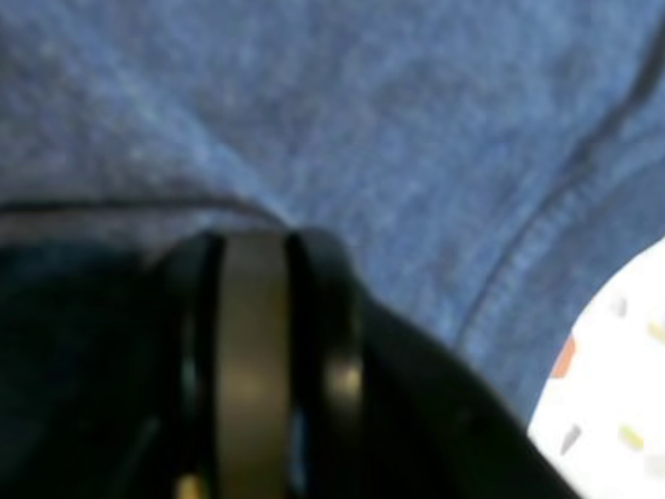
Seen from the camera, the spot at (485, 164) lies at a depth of 8 inches.
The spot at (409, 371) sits 3 inches from the camera.
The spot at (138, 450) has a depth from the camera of 3 inches.
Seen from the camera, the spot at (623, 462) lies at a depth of 9 inches.
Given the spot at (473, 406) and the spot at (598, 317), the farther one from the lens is the spot at (598, 317).
